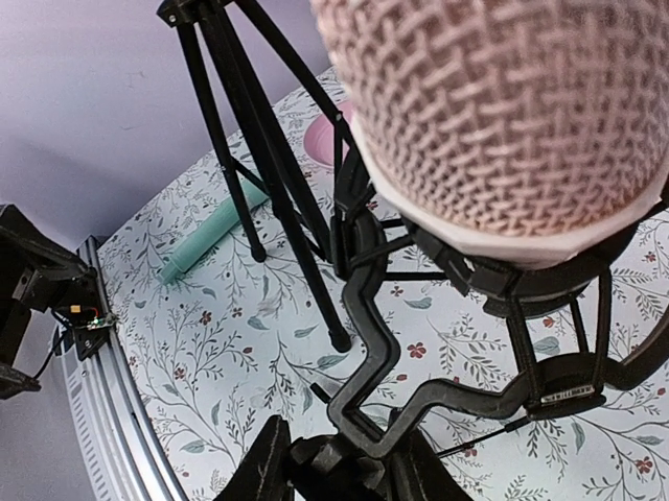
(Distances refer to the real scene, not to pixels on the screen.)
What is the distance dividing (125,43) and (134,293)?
0.461m

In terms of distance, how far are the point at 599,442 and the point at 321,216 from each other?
1.095ft

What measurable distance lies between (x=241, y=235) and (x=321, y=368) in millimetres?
233

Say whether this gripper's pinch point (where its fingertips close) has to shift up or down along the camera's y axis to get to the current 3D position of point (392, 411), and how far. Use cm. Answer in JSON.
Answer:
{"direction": "down", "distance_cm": 9.1}

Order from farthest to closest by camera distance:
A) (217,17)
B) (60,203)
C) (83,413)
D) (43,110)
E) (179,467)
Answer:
(60,203) → (43,110) → (83,413) → (179,467) → (217,17)

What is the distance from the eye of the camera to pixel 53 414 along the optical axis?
385 mm

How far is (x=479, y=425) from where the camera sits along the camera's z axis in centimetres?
25.6

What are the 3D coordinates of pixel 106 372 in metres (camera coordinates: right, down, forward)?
(-0.323, 0.175, 0.409)

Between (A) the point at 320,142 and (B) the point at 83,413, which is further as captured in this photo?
(A) the point at 320,142

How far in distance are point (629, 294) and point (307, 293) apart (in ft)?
1.138

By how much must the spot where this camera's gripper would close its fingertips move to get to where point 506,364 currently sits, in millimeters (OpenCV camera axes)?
(150, 51, 186)

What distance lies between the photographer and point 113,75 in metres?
0.527

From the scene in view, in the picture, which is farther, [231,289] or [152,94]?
[152,94]

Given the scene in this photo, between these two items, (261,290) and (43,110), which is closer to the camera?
(261,290)

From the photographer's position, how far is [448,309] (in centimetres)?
33.0

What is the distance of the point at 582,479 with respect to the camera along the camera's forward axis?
0.643 feet

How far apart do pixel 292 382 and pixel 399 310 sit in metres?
0.129

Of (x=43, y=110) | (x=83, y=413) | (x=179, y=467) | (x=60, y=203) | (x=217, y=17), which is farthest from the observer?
(x=60, y=203)

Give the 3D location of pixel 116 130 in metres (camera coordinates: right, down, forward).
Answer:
(-0.434, -0.233, 0.587)

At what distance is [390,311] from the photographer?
0.349m

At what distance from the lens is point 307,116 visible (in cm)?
63.1

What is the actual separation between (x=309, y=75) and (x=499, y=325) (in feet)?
0.907

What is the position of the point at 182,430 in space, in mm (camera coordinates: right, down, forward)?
(-167, 199, 329)

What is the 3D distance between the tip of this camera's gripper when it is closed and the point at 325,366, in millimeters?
248

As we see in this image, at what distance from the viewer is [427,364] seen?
305 millimetres

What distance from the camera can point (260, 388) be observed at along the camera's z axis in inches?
13.29

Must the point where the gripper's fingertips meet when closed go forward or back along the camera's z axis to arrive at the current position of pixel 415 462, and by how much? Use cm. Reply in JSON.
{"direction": "back", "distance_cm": 2.7}
